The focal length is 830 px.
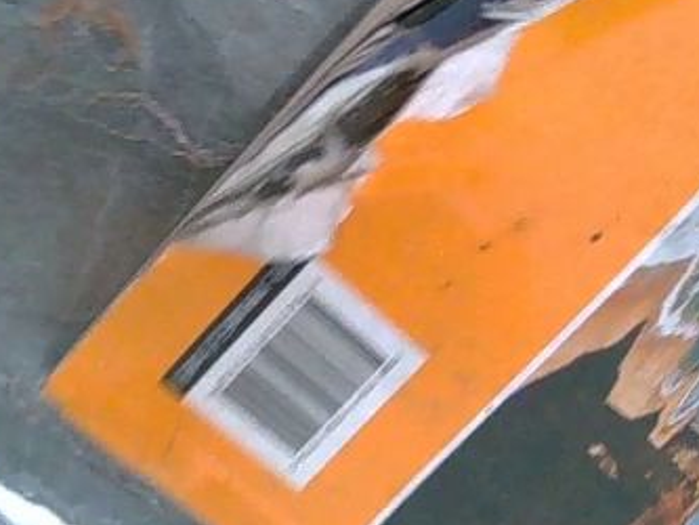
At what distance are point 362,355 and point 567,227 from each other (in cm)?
4.3

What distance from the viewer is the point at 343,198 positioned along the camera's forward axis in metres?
0.140

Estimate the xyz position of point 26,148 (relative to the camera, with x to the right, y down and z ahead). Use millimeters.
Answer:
(-56, -20, 143)

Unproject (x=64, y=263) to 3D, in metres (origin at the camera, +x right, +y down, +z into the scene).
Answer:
(-0.052, 0.000, 0.150)

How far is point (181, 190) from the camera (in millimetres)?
152

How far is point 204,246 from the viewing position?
14.1 cm

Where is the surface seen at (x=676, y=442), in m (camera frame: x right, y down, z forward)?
(0.063, 0.034, 0.156)

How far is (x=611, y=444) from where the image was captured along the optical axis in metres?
0.155

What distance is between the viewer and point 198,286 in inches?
5.61

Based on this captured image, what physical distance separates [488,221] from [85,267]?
0.241ft

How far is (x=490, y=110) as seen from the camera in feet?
0.454

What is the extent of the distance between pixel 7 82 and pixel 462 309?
8.7cm

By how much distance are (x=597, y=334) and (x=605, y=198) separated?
0.025m

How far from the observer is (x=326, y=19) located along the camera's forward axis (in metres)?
0.150

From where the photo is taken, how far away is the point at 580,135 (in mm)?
140

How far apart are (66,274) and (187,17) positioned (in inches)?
2.00

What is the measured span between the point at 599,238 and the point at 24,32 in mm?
104

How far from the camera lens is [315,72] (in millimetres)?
152
